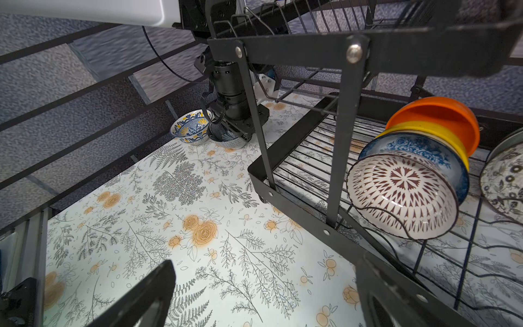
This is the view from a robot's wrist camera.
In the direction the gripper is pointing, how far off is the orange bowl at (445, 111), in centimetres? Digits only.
19.6

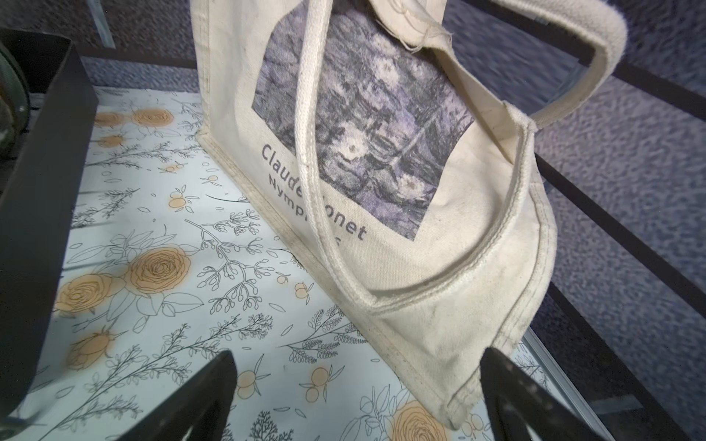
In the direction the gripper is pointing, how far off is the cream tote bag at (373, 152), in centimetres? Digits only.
13.6

